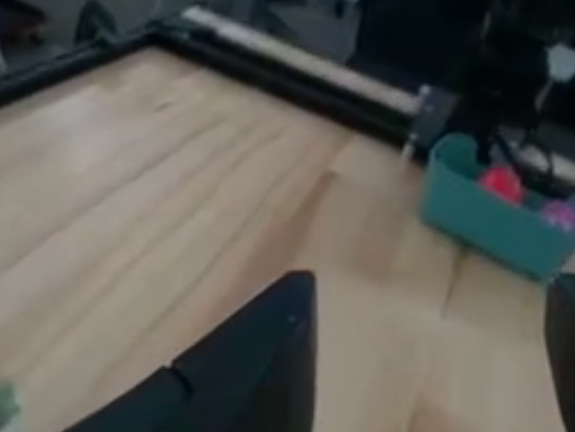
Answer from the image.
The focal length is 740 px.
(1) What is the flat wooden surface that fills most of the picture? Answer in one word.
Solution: Table
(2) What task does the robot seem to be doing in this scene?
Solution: It seems to be picking up or sorting small colourful items on a tabletop.
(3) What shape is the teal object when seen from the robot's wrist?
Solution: It is roughly rectangular with rounded corners.
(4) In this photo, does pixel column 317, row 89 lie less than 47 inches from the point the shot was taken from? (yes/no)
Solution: Yes
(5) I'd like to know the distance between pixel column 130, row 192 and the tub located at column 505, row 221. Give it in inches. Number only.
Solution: 12.0
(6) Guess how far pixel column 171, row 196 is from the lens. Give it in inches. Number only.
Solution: 22.8
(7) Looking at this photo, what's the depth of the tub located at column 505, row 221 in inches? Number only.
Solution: 24.0
